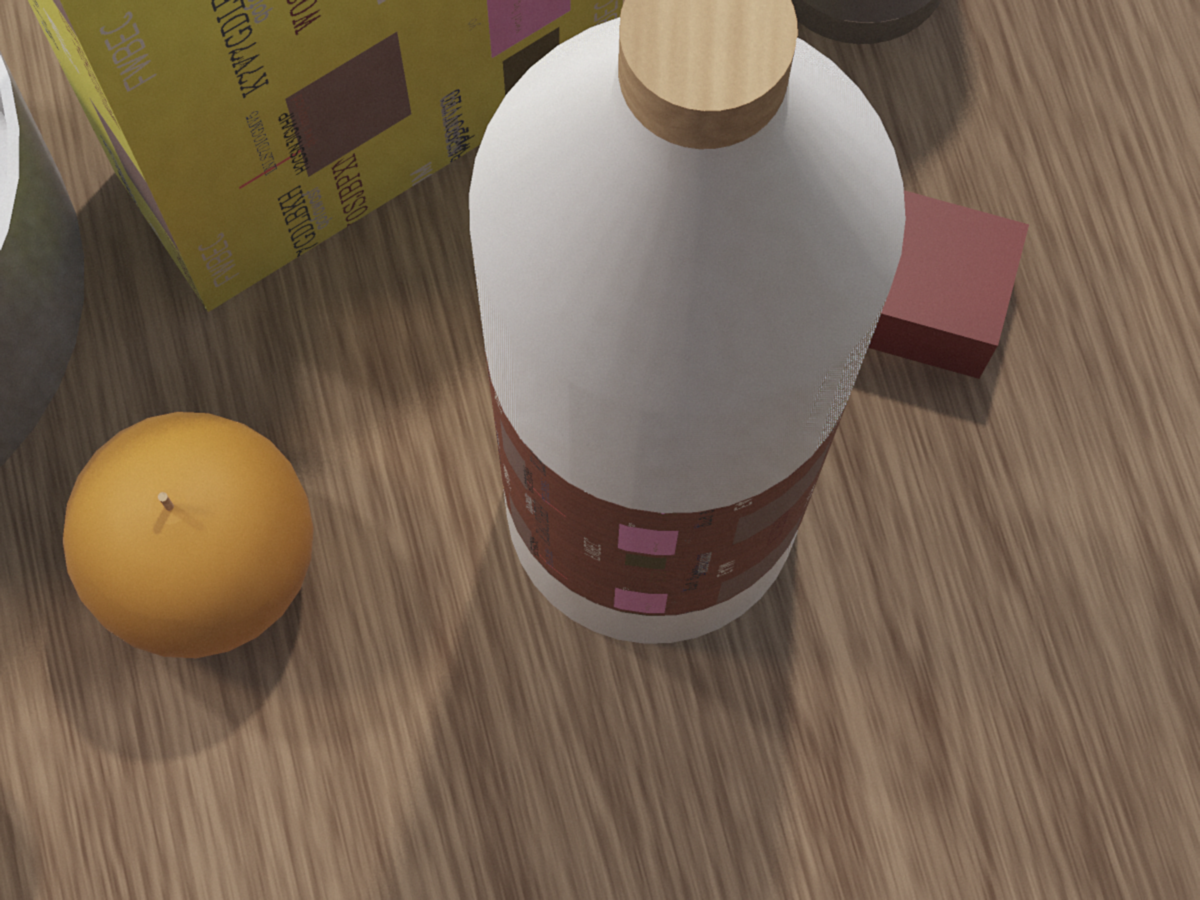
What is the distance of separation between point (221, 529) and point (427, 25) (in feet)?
0.486

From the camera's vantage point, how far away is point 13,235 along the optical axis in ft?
1.983

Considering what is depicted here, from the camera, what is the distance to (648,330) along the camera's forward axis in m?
0.427

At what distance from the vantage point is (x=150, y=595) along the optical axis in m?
0.610

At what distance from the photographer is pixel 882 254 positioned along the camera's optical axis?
0.444 m

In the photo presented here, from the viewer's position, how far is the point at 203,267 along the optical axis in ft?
2.171

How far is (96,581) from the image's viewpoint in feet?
2.019

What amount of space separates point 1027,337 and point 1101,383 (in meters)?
0.026

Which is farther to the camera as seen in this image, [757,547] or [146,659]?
[146,659]

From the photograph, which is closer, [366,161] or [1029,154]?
[366,161]

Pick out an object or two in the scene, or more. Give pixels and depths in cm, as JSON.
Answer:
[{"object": "bottle", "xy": [676, 304], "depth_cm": 42.1}]

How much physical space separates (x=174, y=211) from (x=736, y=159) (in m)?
0.264

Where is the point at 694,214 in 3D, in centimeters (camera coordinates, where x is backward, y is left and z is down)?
(-40.5, -1.7, -4.2)

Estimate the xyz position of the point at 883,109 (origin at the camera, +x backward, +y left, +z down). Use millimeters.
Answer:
(-714, -90, -108)

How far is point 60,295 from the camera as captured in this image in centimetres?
66.4

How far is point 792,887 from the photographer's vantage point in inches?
25.44

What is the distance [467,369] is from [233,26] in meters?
0.166
